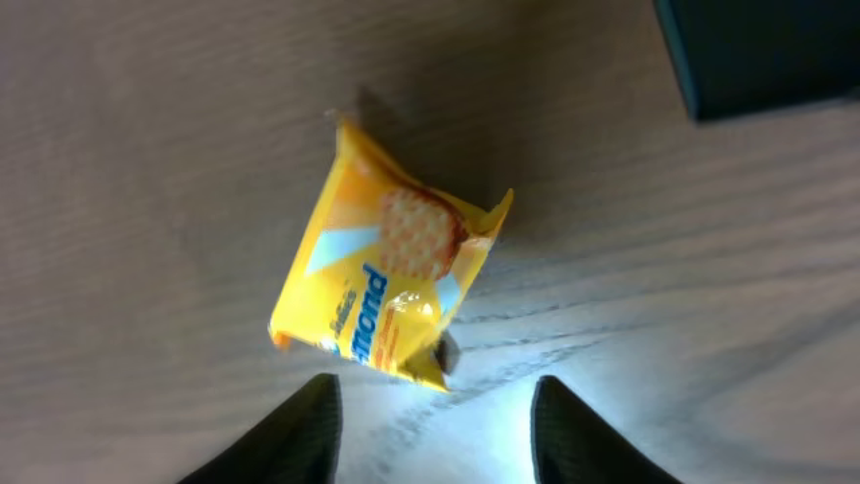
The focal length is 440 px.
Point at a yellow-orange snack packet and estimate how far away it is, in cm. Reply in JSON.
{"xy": [398, 239], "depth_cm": 11.8}
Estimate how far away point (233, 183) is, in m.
0.150
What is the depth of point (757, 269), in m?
0.136
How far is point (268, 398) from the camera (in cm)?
16.3
